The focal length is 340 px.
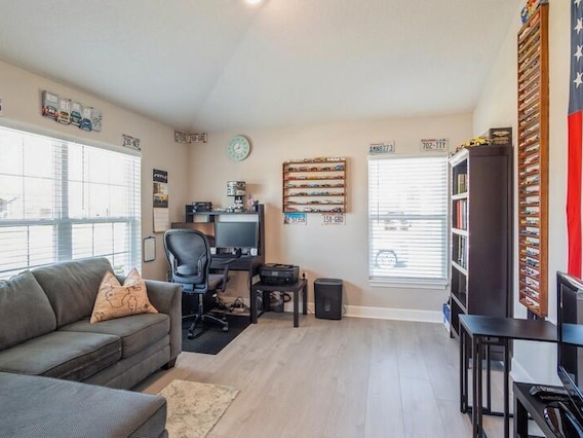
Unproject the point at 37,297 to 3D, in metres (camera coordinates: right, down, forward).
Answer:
(-1.66, 0.51, 2.18)

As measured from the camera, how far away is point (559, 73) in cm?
202

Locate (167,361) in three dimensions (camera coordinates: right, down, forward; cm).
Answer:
(-96, 110, 261)

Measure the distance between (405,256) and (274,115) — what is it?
2.27 meters

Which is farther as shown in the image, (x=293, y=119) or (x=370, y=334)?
(x=293, y=119)

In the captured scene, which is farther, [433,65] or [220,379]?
[433,65]

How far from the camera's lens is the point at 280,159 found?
431 centimetres

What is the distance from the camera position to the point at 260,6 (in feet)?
8.86

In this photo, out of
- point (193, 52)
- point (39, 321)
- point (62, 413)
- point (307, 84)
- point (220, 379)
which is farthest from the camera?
point (307, 84)

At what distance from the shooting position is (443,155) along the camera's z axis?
3.90 meters

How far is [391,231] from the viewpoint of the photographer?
13.4 feet

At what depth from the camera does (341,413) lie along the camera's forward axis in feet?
6.97

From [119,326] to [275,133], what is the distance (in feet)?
9.52

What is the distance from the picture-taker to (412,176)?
4.00m

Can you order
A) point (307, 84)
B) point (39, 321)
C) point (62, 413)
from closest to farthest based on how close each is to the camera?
point (62, 413) → point (39, 321) → point (307, 84)

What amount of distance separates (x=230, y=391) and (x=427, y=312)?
256 centimetres

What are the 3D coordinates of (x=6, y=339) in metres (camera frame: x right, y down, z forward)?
(-1.65, 0.70, 1.92)

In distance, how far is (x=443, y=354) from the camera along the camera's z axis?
305cm

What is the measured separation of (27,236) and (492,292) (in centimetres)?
362

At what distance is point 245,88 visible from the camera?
3.69 meters

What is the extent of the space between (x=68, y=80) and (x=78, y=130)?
398 mm

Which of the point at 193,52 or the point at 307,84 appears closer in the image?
the point at 193,52

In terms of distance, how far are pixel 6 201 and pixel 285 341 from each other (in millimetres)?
2537
